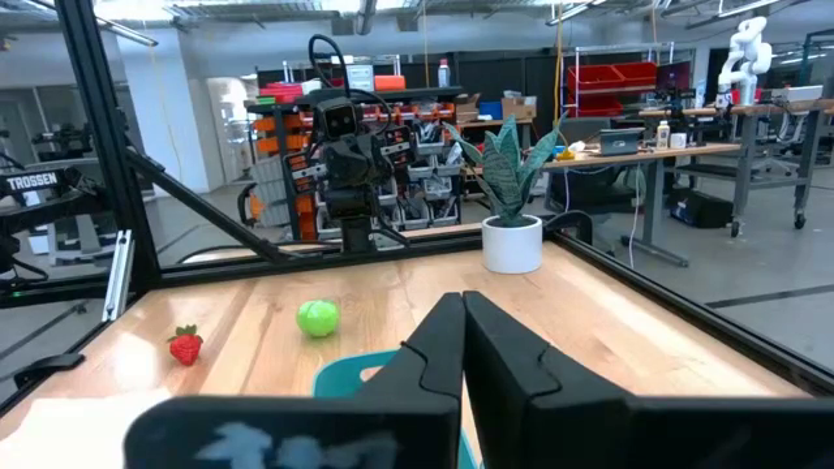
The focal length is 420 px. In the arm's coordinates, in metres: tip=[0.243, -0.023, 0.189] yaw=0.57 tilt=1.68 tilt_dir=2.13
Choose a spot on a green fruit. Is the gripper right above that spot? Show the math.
Green fruit: at (317, 318)
Going straight down, the gripper lands: below the image
Offset right in the image ≈ -0.148 m
Offset up in the image ≈ 0.358 m
Image right, in the arm's axes = (cos(yaw), sin(yaw)) = (cos(0.57), sin(0.57)) = (0.842, 0.540)
Image up, in the arm's axes = (-sin(yaw), cos(yaw)) = (-0.540, 0.842)
Move = offset right · image right + offset up · image up = -0.148 · (0.842, 0.540) + 0.358 · (-0.540, 0.842) = (-0.318, 0.222) m
Target = tip + move = (0.243, -0.023) + (-0.318, 0.222) = (-0.075, 0.199) m
Distance to move = √((-0.318)² + 0.222²) = 0.388 m
Lined up (within 0.02 m)? 0.388 ≥ 0.02, so no
